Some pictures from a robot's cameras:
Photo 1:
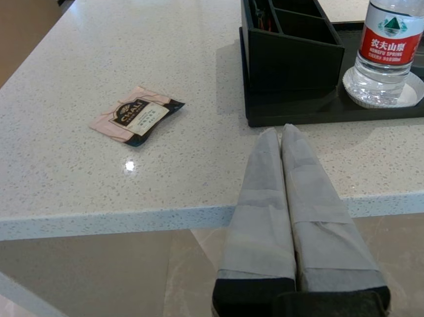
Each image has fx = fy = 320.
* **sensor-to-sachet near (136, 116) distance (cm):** 41.1
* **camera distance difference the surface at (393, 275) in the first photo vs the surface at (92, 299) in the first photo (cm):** 41.1
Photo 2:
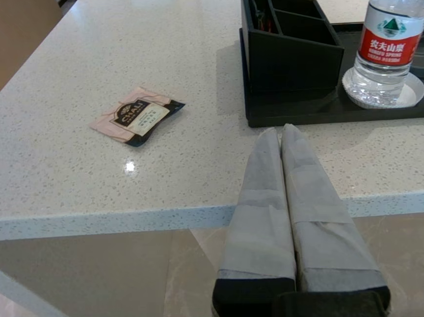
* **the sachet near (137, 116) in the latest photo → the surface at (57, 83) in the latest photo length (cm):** 17.0
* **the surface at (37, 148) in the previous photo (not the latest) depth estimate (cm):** 40.4
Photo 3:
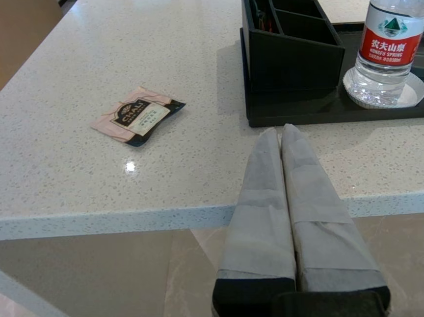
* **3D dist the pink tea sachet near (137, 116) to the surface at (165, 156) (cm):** 7.7
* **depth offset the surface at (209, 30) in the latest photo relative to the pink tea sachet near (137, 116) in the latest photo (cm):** 16.6
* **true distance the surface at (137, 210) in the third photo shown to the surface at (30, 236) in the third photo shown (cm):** 12.3
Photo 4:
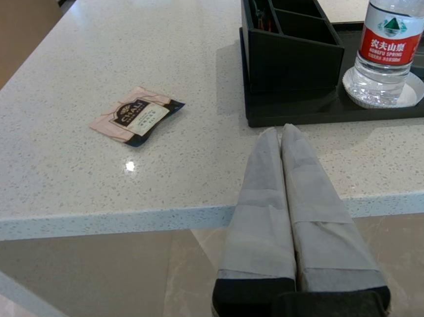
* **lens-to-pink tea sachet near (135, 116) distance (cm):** 41.3
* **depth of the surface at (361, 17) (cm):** 57.1
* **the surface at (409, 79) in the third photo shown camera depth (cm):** 38.7
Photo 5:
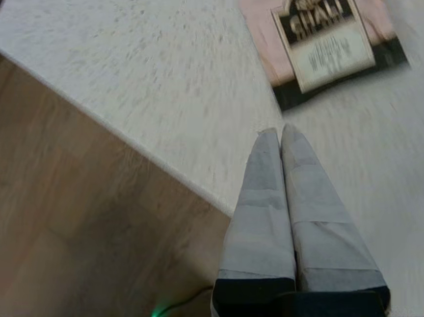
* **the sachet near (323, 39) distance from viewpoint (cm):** 20.6
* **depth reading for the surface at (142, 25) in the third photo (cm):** 62.2
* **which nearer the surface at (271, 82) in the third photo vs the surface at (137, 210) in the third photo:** surface at (137, 210) in the third photo
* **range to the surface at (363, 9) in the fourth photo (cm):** 59.2
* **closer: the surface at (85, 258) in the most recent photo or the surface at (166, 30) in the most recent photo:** surface at (166, 30) in the most recent photo
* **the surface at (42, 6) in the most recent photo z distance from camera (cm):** 26.6
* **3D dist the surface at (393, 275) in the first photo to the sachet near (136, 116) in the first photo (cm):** 106.9
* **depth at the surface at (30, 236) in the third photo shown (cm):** 35.4
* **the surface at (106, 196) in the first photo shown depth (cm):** 34.0
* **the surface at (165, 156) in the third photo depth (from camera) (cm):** 36.9
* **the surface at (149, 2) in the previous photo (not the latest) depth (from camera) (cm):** 69.8
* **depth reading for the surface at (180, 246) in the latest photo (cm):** 111.0
